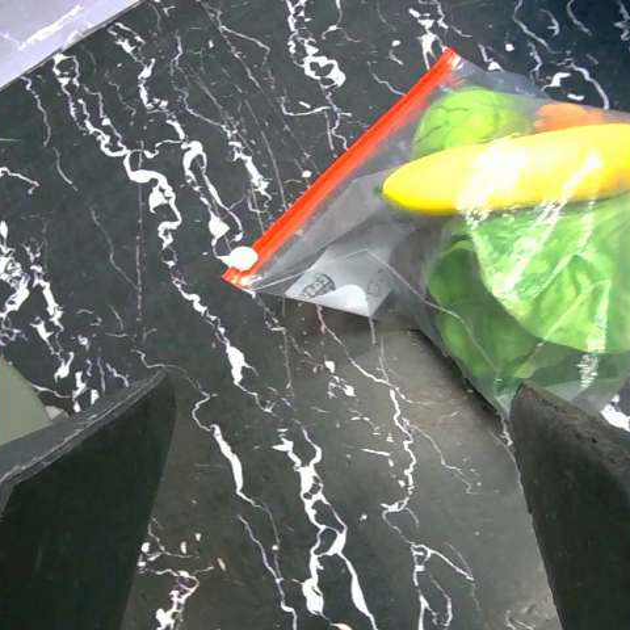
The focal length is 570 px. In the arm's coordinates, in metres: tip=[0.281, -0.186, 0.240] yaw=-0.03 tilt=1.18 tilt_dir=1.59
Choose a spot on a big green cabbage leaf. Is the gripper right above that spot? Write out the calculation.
Big green cabbage leaf: at (576, 269)
Going straight down, the gripper lands at: (395, 455)
Gap right in the image ≈ 0.096 m
Gap up in the image ≈ 0.076 m
Image right, in the arm's axes = (cos(yaw), sin(yaw)) = (cos(-0.03), sin(-0.03)) = (1.000, -0.030)
Image up, in the arm's axes = (-sin(yaw), cos(yaw)) = (0.030, 1.000)
Move = gap right × image right + gap up × image up = 0.096 × (1.000, -0.030) + 0.076 × (0.030, 1.000) = (0.098, 0.073) m
Goal = tip + move = (0.281, -0.186) + (0.098, 0.073) = (0.379, -0.113) m
Length of the move = √(0.098² + 0.073²) = 0.122 m
Lined up (within 0.02 m)? 0.122 ≥ 0.02, so no
